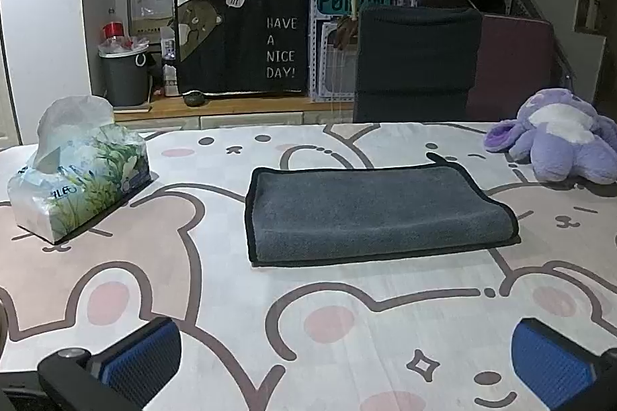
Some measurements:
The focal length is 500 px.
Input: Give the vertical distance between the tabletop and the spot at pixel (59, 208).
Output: It's 0.045 m up.
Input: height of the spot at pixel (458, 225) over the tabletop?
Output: Its height is 0.024 m.
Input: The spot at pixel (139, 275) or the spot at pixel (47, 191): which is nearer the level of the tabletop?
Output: It's the spot at pixel (139, 275).
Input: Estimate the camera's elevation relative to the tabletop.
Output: The camera is at 0.319 m.
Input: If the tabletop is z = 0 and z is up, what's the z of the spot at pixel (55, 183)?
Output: It's 0.069 m up.
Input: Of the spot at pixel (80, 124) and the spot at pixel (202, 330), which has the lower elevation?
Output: The spot at pixel (202, 330) is lower.
